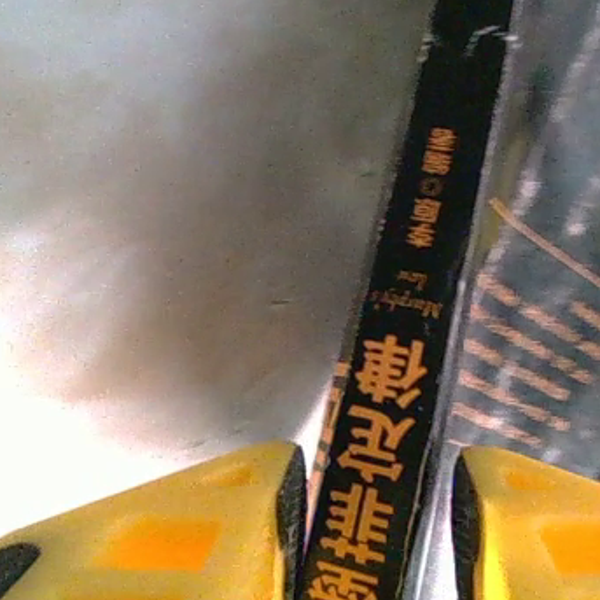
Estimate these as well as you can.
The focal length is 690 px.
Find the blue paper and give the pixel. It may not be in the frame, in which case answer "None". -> None
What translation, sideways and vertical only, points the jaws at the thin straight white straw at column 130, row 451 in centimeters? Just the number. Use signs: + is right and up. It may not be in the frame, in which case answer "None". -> None
